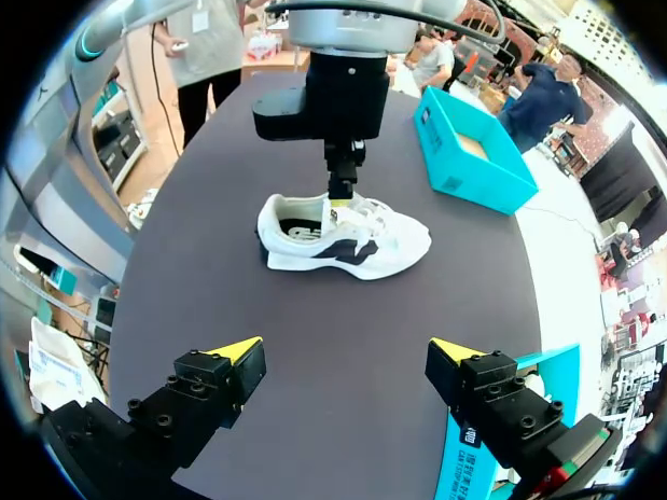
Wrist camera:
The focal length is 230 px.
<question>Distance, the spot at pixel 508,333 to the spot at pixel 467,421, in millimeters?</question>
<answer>477</answer>
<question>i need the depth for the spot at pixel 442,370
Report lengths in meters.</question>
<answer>0.083</answer>
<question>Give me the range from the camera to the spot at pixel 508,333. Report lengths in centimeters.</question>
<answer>36.7</answer>
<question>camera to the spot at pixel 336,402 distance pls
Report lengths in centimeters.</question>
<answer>28.6</answer>
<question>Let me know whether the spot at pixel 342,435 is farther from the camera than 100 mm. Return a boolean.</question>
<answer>true</answer>
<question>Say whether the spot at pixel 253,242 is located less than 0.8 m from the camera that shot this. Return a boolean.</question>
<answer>true</answer>
